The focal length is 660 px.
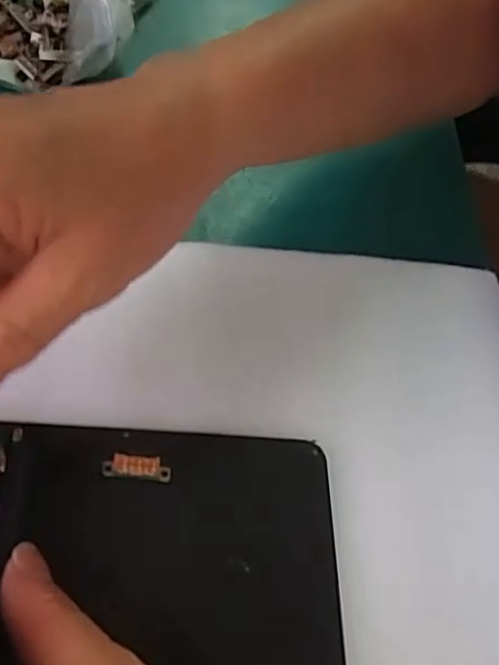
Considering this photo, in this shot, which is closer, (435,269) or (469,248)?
(435,269)

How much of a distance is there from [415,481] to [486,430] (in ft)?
0.129

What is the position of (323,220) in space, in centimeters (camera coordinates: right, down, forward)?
(5.8, -9.2, 53.9)

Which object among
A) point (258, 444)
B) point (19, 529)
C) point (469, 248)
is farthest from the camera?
point (469, 248)

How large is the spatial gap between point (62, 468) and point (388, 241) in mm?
392

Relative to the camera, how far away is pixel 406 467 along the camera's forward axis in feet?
0.861

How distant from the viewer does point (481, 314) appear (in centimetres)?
30.3

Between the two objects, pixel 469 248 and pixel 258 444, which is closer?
pixel 258 444

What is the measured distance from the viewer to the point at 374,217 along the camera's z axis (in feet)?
1.794

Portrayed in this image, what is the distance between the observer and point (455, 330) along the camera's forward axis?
0.980ft

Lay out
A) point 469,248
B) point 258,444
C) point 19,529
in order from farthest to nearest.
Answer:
point 469,248
point 258,444
point 19,529

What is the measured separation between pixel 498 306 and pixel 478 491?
86 mm

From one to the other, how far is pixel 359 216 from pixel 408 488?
326mm

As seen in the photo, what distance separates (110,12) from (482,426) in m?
0.276

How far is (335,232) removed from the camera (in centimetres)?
54.8

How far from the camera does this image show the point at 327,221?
1.774ft

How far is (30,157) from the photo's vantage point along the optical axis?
16.9 cm

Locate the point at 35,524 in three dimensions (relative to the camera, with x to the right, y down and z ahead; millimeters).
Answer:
(-72, 64, 220)

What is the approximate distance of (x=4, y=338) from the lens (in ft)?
0.600

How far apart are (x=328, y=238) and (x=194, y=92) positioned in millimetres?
356

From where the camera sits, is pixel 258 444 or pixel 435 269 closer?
pixel 258 444

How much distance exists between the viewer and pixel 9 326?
0.183 meters

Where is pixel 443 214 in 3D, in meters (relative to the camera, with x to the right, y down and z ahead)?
(0.154, -0.097, 0.553)
